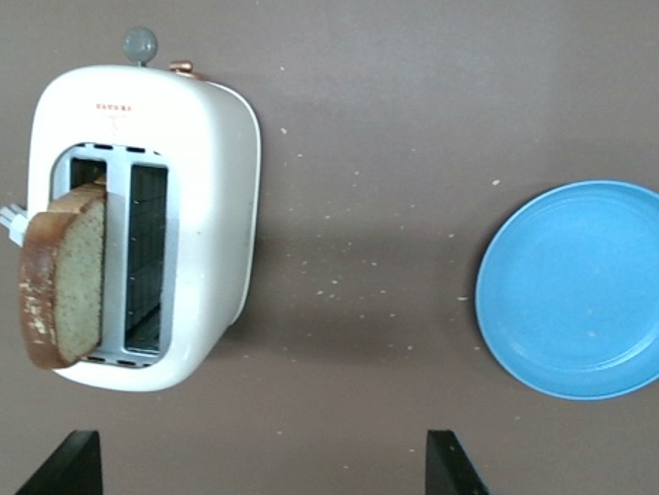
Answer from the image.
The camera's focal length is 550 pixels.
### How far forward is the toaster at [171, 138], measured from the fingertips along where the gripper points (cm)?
19.1

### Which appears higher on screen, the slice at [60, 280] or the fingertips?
The slice at [60, 280].

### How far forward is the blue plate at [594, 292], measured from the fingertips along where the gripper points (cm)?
33.1

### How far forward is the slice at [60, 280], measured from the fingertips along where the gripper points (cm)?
14.7

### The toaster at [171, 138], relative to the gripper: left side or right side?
left

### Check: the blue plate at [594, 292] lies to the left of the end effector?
No.

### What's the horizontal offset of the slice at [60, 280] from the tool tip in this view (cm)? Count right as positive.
-12.5

